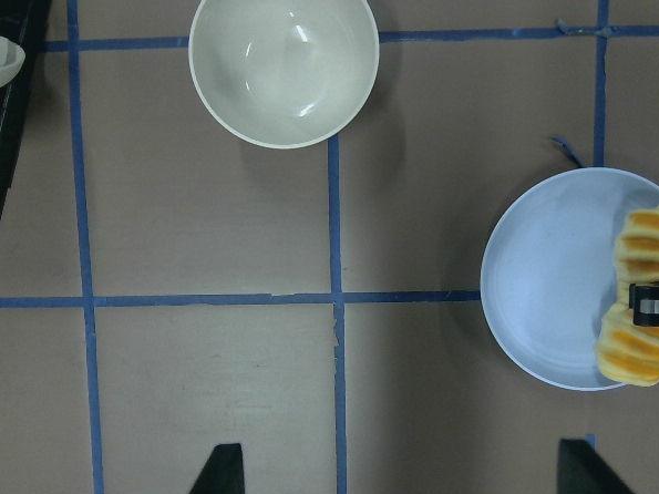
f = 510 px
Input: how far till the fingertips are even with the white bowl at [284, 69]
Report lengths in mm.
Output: Approx. 329 mm.
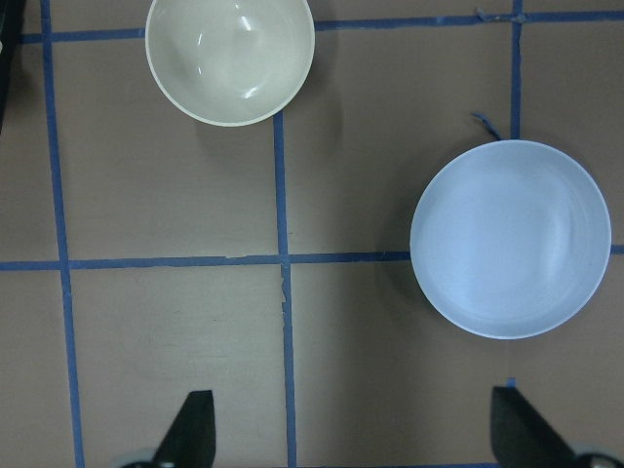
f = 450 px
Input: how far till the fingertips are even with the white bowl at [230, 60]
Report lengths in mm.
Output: Approx. 324 mm.
